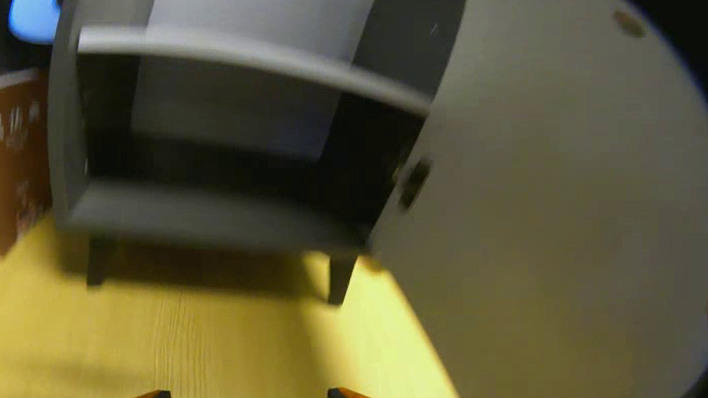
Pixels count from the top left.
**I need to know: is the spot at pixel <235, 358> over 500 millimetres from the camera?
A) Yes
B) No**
B

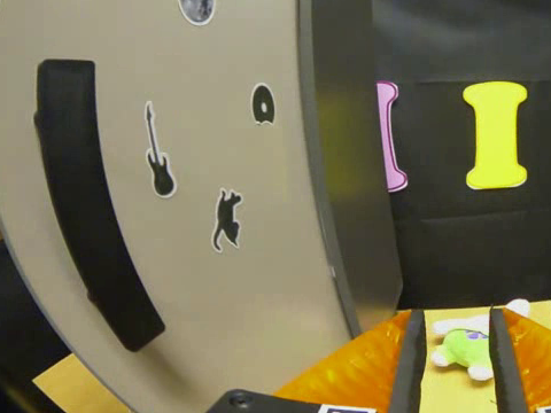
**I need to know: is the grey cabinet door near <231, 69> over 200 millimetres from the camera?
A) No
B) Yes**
B

